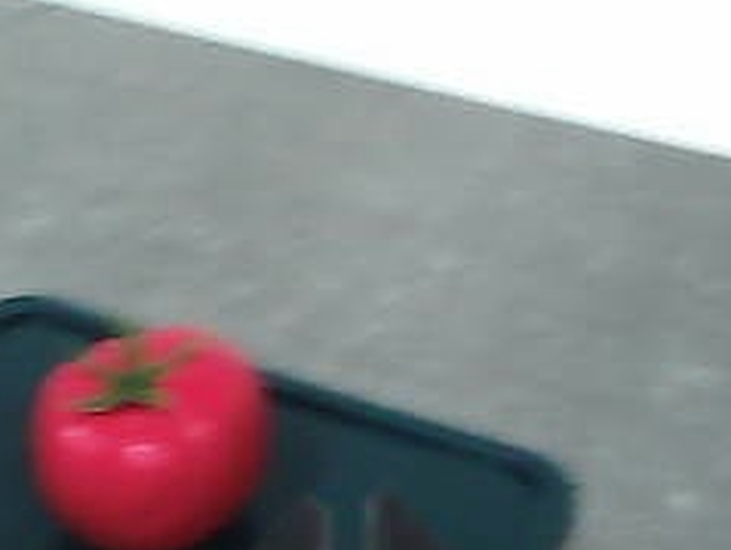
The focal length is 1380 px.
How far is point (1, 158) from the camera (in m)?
0.721
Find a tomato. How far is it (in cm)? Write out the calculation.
Position in the image: (148, 428)
Edges: (36, 469), (266, 416)
Size in the image = √((266 - 36)² + (469 - 416)²) = 236 px
Physical size ≈ 7.9 cm
Depth = focal length × physical size / size in the image = 1380 × 7.9 / 236 = 46.2 cm
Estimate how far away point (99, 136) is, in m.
0.743
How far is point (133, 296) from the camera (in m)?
0.626
